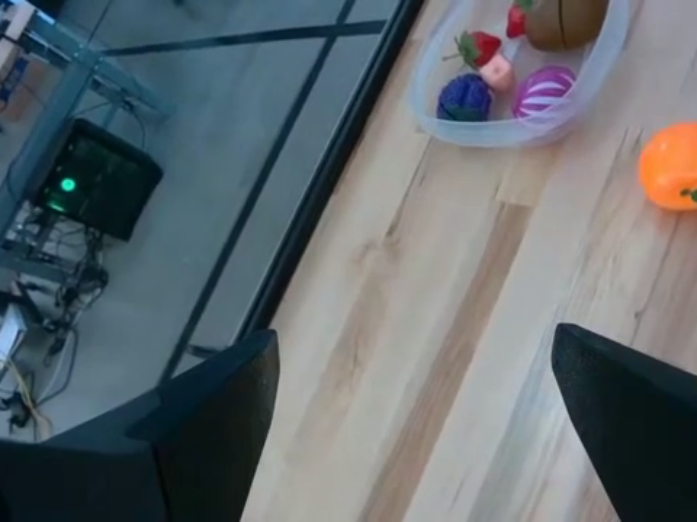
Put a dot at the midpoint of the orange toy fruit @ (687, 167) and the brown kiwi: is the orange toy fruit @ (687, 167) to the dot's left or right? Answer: Right
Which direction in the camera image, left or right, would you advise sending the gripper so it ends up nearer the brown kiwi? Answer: Right
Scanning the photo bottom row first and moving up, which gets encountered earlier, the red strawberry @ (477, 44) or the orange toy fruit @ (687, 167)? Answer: The orange toy fruit
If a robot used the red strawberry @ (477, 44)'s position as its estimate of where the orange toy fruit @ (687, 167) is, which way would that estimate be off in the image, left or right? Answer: Left
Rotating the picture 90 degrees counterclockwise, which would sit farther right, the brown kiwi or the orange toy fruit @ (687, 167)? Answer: The orange toy fruit
